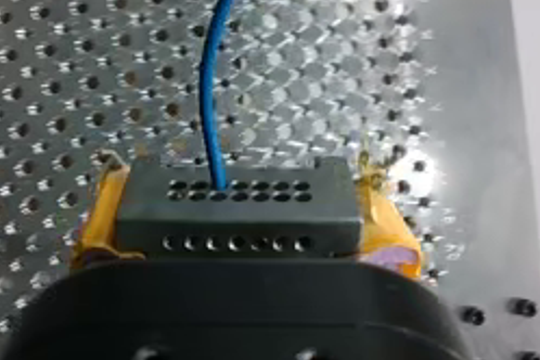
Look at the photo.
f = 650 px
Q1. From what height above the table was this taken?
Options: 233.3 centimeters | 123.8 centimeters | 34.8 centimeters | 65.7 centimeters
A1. 34.8 centimeters

